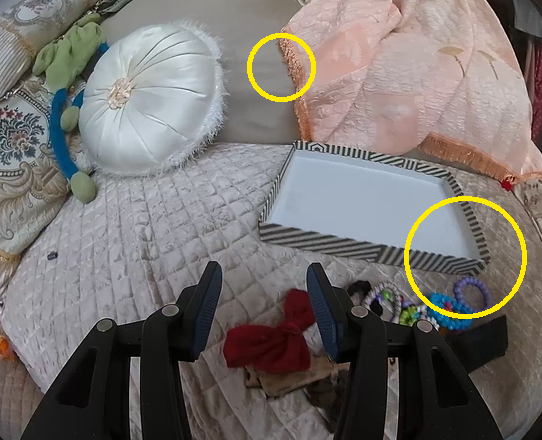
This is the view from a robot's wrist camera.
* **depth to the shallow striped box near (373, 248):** 24.0 cm
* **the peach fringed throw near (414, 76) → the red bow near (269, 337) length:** 53.3 cm
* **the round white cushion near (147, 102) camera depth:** 34.8 cm
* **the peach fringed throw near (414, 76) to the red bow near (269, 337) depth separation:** 16.5 cm
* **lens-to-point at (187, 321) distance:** 7.3 cm
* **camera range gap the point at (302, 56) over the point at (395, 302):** 17.8 cm
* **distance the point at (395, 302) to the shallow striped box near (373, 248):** 6.8 cm
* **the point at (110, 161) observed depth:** 38.6 cm
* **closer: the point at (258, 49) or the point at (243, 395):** the point at (243, 395)
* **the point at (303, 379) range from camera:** 14.1 cm
